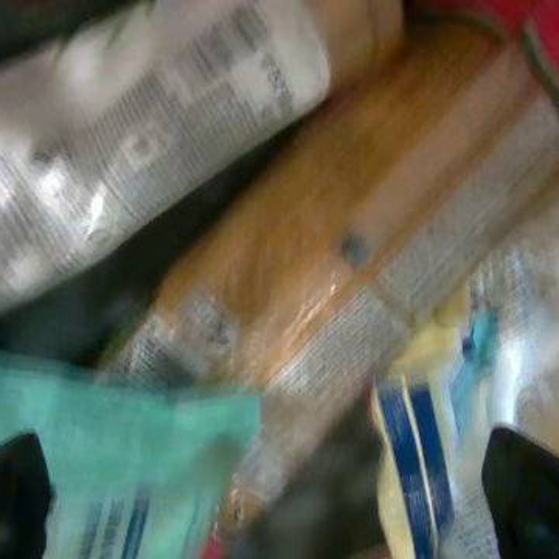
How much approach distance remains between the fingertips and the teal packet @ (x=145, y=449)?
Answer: 3.9 centimeters or so.
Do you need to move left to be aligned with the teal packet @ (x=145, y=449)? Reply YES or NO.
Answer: YES
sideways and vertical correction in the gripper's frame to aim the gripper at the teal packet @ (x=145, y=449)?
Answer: Move the gripper 3.5 centimeters left and 3.6 centimeters down.
